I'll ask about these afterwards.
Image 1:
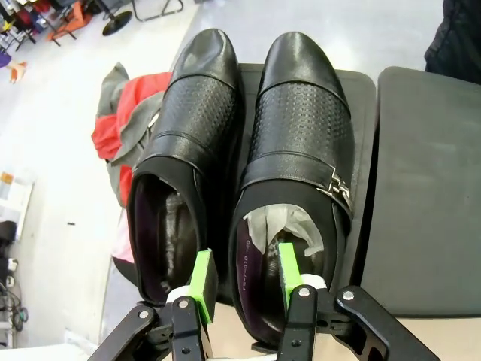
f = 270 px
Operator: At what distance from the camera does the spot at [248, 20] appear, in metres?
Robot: 1.74
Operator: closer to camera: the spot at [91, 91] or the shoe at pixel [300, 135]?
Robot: shoe at pixel [300, 135]
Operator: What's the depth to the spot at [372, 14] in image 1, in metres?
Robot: 1.52
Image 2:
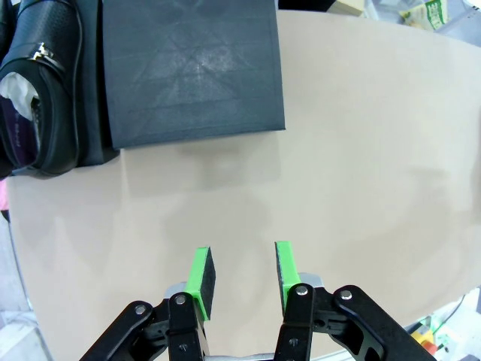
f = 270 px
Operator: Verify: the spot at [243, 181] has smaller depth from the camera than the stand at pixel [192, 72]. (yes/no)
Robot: no
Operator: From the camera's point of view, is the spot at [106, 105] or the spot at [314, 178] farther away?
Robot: spot at [314, 178]
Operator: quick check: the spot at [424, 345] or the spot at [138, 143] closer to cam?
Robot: spot at [138, 143]
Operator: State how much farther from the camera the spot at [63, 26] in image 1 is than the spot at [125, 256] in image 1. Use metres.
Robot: 1.55
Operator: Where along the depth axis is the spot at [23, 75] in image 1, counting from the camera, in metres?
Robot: 2.57
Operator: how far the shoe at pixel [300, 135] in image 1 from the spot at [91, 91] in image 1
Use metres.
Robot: 2.31
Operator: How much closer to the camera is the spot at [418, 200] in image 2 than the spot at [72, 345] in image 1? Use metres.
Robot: 0.84
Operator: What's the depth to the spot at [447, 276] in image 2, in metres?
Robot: 0.44
